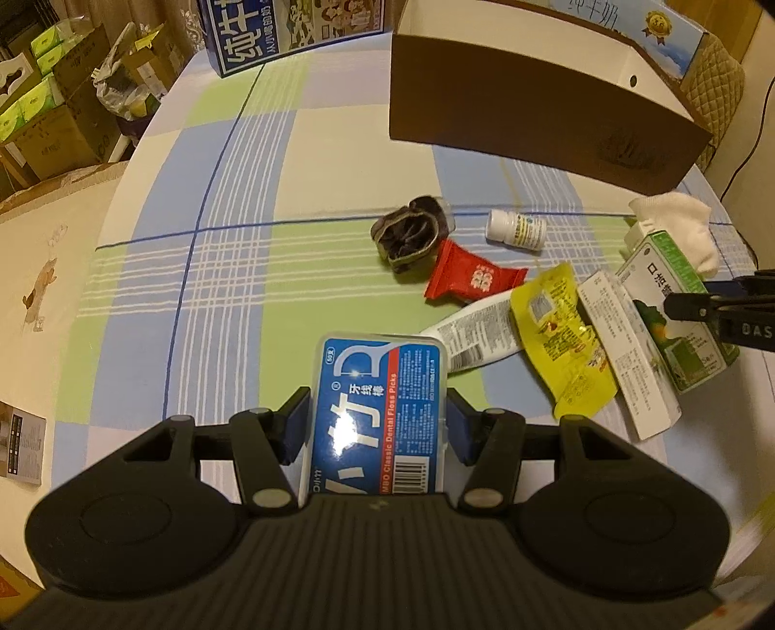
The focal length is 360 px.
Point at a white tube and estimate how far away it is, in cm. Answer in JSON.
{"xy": [480, 335], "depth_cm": 22.6}
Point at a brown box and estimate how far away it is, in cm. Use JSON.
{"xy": [518, 79], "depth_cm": 24.9}
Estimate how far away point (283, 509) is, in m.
0.058
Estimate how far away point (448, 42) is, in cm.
23.2
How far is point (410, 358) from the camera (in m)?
0.142
